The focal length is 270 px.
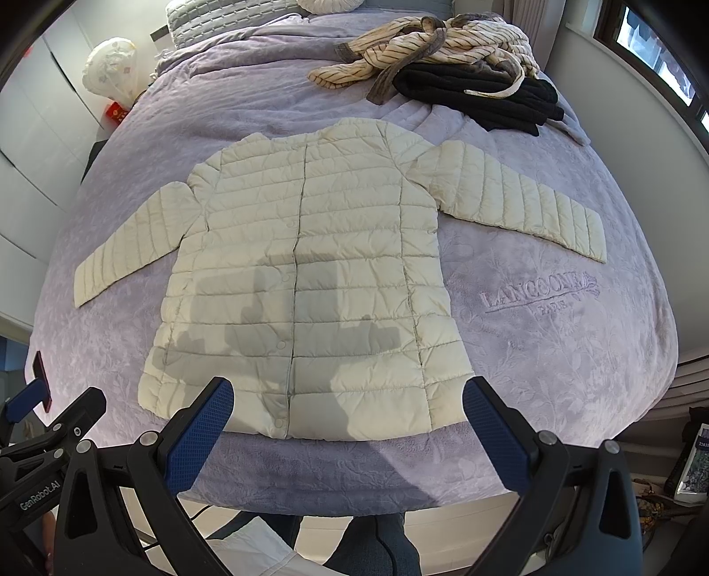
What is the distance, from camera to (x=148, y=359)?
321 millimetres

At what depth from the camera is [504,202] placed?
365mm

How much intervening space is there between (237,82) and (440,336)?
103.5 cm

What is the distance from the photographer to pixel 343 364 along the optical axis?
0.979 ft

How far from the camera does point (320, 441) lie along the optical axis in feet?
0.914

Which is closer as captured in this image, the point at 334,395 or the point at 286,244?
the point at 334,395

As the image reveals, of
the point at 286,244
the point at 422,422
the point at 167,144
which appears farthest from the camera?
the point at 167,144

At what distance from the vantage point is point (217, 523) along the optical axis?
2.499 ft

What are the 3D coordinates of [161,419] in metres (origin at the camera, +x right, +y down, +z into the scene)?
(-0.262, 0.163, 0.298)

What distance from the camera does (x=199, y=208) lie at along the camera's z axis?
42.6 centimetres

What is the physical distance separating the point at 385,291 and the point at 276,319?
0.138 meters

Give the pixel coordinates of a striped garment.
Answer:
[425,48]

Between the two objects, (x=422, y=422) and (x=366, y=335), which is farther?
(x=366, y=335)

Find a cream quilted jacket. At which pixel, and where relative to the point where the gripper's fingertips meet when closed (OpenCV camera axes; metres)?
(309, 275), offset (-0.048, -0.074, 0.222)

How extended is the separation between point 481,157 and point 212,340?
50.4cm

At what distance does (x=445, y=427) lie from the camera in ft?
0.876

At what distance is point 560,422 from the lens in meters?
0.244

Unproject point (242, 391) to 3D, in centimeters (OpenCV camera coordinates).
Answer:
(-12.1, 10.1, 29.2)

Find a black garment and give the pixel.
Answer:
(482,102)

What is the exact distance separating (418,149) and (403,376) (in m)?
0.377
